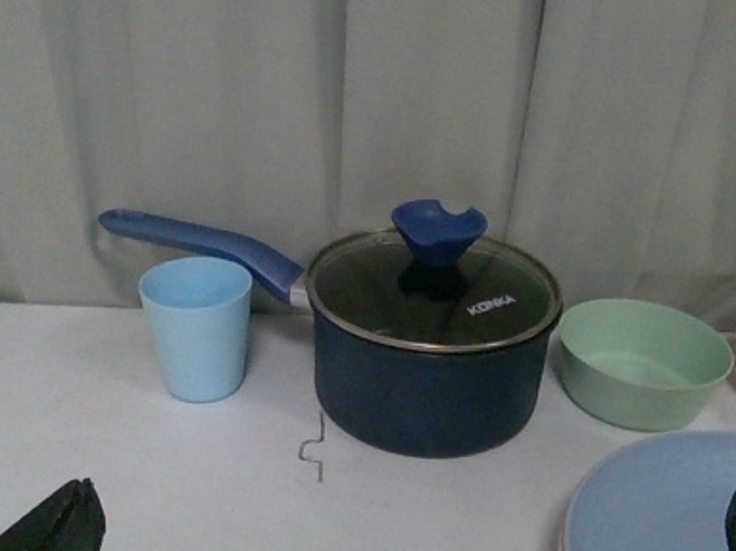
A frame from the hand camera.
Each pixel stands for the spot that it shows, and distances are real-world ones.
Straight-line distance, the spot at 379,16 to the spot at 300,150: 109mm.
The z-distance from the camera to the spot at 644,260 is 628mm.
Along the camera's viewing axis, the spot at 6,152 is 550mm out.
Measured point to point, the spot at 644,260 and the spot at 189,490 are 398mm apart.
The distance of the spot at 531,173 from the spot at 6,152 is about 382mm.
The front-to-back separation from the spot at 189,490 back to the spot at 485,112 is 89mm.
The distance from the camera to the spot at 531,173 is 570mm.
